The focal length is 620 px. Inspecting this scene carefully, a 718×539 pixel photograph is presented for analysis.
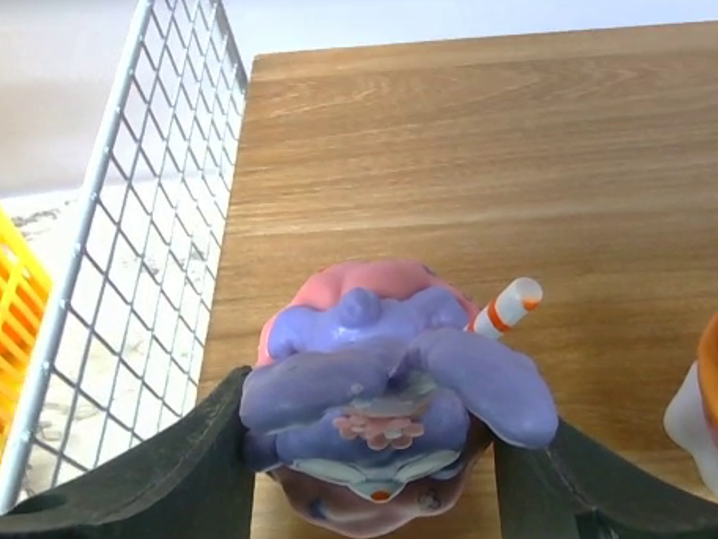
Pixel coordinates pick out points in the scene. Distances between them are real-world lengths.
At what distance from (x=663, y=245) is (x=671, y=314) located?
24 mm

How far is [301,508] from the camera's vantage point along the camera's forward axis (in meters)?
0.129

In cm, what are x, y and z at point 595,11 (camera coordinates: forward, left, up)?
(44.4, -17.4, 18.9)

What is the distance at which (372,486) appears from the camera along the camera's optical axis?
0.395ft

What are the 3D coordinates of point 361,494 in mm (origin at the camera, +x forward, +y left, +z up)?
(123, -1, -45)

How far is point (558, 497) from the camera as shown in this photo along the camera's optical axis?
0.212 ft

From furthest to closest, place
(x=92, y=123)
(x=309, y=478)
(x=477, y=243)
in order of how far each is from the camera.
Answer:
1. (x=92, y=123)
2. (x=477, y=243)
3. (x=309, y=478)

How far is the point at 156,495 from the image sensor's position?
0.237 feet

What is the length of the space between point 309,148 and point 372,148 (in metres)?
0.023

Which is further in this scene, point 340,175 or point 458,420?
point 340,175

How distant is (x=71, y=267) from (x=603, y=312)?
0.136 m

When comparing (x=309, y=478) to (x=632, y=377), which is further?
(x=632, y=377)

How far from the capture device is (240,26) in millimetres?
431

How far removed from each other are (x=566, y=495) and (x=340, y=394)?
4.7 cm

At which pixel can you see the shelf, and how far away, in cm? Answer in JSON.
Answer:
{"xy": [611, 145], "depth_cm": 20.4}

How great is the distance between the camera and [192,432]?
3.89 inches

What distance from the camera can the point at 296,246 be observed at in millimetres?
201

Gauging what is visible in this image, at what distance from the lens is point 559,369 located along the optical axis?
0.165 meters
